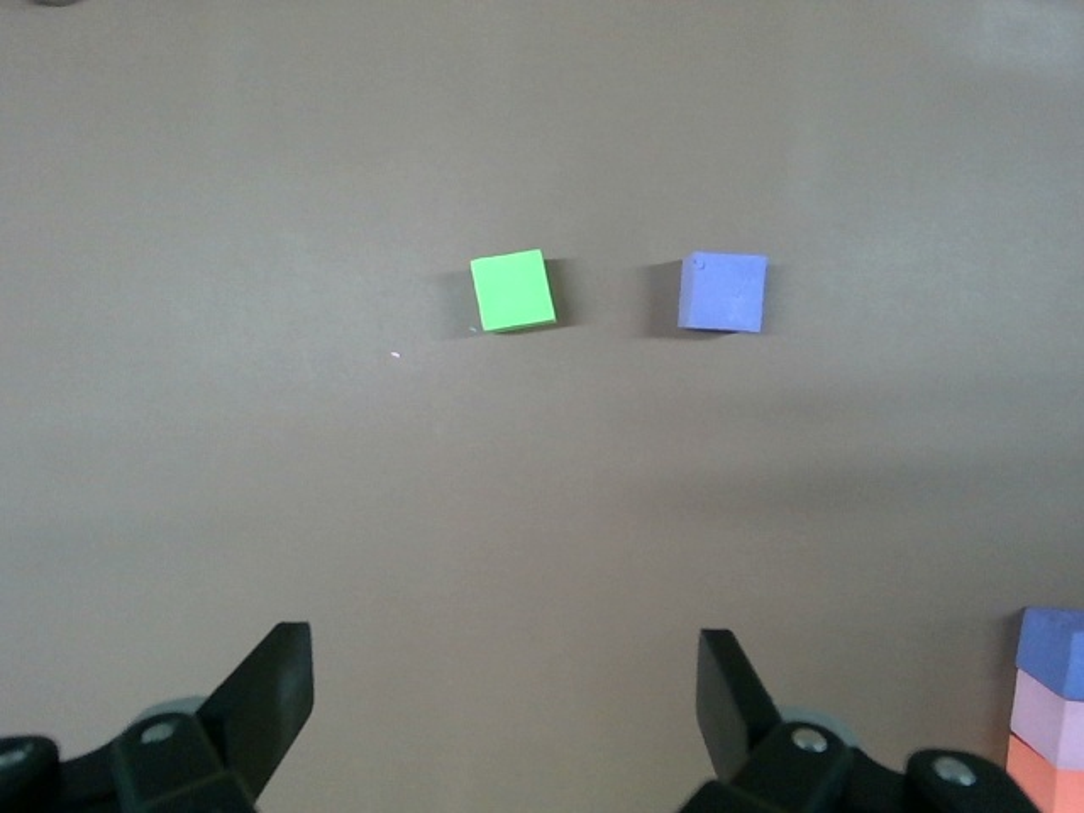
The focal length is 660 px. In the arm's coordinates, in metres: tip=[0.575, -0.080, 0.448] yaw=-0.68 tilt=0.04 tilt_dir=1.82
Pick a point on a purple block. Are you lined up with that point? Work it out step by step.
Purple block: pixel (720, 283)
Going straight down, the gripper lands at: (551, 448)
Offset right in the image ≈ 0.143 m
Offset up in the image ≈ 0.140 m
Image right, in the arm's axes = (cos(yaw), sin(yaw)) = (cos(-0.68), sin(-0.68)) = (0.778, -0.629)
Image up, in the arm's axes = (-sin(yaw), cos(yaw)) = (0.629, 0.778)
Move = offset right × image right + offset up × image up = 0.143 × (0.778, -0.629) + 0.140 × (0.629, 0.778) = (0.199, 0.019) m
Goal = tip + move = (0.575, -0.080) + (0.199, 0.019) = (0.774, -0.061) m
Distance to move = √(0.199² + 0.019²) = 0.200 m
Lined up (within 0.02 m)? 0.200 ≥ 0.02, so no
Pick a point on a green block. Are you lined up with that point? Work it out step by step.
Green block: pixel (510, 280)
Going straight down, the gripper lands at: (551, 448)
Offset right in the image ≈ -0.029 m
Offset up in the image ≈ 0.147 m
Image right, in the arm's axes = (cos(yaw), sin(yaw)) = (cos(-0.68), sin(-0.68)) = (0.778, -0.629)
Image up, in the arm's axes = (-sin(yaw), cos(yaw)) = (0.629, 0.778)
Move = offset right × image right + offset up × image up = -0.029 × (0.778, -0.629) + 0.147 × (0.629, 0.778) = (0.070, 0.133) m
Goal = tip + move = (0.575, -0.080) + (0.070, 0.133) = (0.645, 0.053) m
Distance to move = √(0.070² + 0.133²) = 0.150 m
Lined up (within 0.02 m)? 0.150 ≥ 0.02, so no
